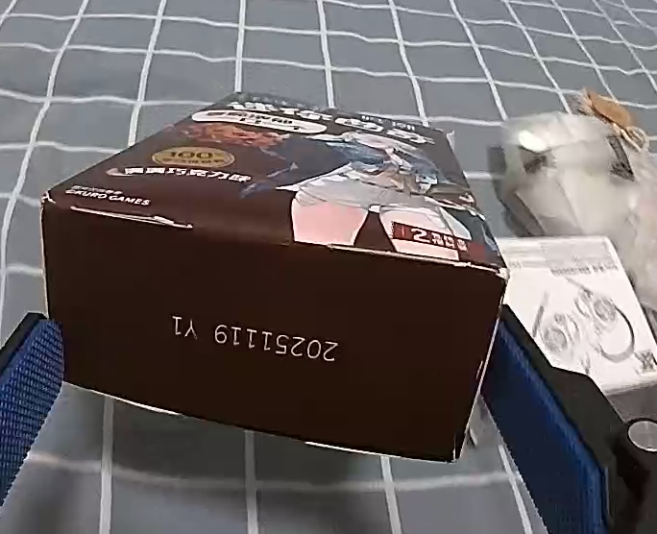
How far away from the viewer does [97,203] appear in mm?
101

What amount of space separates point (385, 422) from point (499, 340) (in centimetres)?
2.6

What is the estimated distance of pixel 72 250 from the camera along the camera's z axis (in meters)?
0.102

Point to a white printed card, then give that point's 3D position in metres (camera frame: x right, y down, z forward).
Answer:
(588,315), at (0.099, 0.021, 0.210)

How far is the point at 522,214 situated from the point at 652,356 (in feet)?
0.341

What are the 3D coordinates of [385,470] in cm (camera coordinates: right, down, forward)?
(2.2, 7.4, 20.5)

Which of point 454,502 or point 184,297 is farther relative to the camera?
point 454,502

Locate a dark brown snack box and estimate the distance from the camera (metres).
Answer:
(270, 305), 0.103 metres

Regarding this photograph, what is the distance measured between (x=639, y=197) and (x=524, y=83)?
0.380 ft

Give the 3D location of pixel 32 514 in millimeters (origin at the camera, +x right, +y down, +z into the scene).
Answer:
(-93, 86, 166)

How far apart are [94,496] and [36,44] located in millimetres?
246

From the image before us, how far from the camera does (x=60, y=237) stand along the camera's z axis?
0.101 meters

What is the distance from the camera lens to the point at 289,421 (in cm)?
11.0

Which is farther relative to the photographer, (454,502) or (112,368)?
(454,502)

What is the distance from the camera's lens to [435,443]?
10.8cm

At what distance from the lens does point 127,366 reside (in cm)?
11.0

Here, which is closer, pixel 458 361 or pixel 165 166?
pixel 458 361

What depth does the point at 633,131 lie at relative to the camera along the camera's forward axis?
0.333 m

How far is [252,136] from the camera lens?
156mm

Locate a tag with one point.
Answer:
[606,113]
